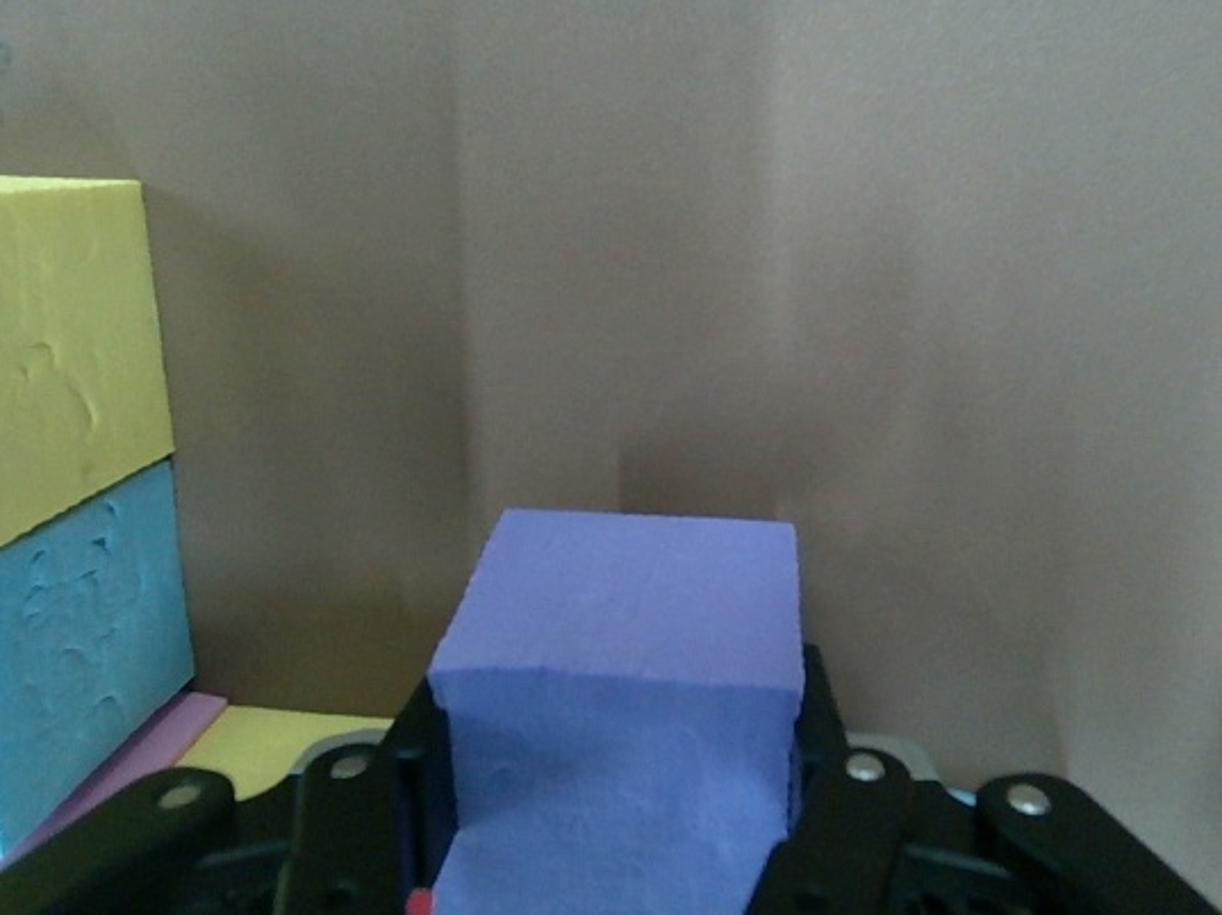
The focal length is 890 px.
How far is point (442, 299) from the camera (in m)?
0.189
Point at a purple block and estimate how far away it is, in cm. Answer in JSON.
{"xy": [620, 668], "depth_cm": 13.1}
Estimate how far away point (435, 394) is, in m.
0.195
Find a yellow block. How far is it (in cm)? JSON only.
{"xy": [58, 388], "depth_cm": 17.0}
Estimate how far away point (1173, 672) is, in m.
0.200
